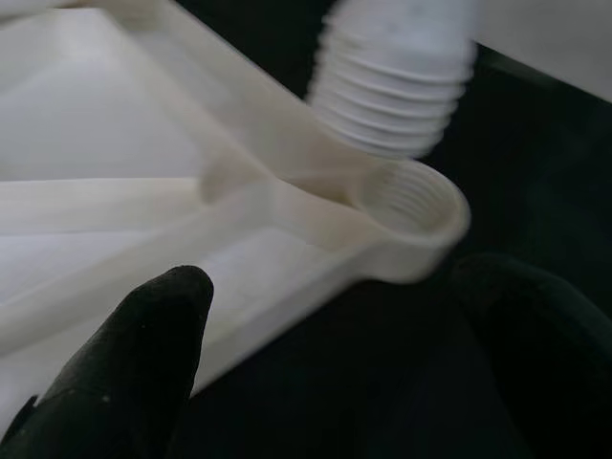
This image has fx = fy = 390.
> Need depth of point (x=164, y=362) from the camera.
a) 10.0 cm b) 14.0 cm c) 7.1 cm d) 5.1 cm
c)
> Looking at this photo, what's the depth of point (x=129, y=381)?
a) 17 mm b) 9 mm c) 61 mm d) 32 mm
c)
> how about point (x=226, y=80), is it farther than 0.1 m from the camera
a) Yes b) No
a)
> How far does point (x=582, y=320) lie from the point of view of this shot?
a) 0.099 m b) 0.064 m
b)
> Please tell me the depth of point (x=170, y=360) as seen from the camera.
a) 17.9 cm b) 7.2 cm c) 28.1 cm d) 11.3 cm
b)
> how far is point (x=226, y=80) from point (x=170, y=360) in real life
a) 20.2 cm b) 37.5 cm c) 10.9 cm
a)
